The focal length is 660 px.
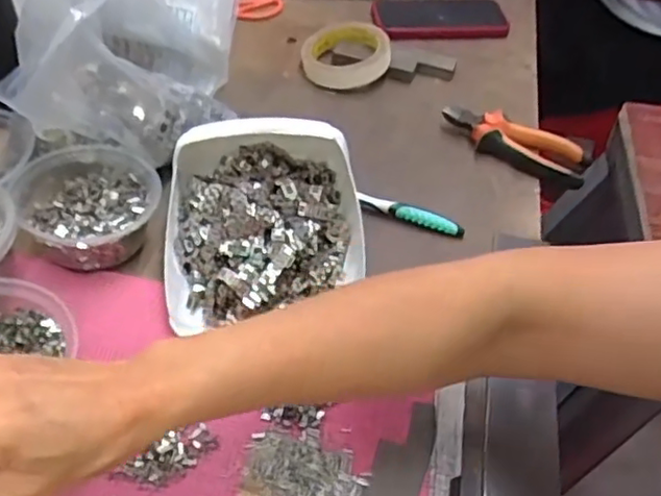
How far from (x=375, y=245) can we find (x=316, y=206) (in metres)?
0.079

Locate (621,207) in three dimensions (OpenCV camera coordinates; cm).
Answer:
(35.8, -4.9, 81.4)

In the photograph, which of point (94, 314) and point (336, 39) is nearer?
point (94, 314)

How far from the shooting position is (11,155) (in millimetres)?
623

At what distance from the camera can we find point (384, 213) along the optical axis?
0.601 meters

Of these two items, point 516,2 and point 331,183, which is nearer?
point 331,183

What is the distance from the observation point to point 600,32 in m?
1.199

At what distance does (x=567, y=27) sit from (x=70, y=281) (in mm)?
1006

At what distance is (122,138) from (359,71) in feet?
0.939

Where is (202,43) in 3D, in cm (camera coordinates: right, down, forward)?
(-13.5, -21.6, 69.9)

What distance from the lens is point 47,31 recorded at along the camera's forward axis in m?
0.519

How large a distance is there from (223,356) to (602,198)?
648 millimetres

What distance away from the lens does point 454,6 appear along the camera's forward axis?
0.872 m

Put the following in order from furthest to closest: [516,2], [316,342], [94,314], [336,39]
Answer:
[516,2] → [336,39] → [94,314] → [316,342]

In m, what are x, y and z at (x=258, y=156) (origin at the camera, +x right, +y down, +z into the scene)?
(-0.062, -0.078, 0.565)

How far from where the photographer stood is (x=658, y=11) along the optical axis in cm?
106.3

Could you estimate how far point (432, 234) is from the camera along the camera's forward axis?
0.591m

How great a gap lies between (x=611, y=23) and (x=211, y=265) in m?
1.006

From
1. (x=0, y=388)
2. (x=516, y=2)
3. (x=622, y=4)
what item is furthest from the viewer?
(x=622, y=4)

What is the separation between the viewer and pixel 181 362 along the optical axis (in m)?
0.352

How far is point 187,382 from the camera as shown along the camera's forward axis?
0.344m

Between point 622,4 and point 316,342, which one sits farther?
point 622,4

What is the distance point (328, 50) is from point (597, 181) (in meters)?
0.380
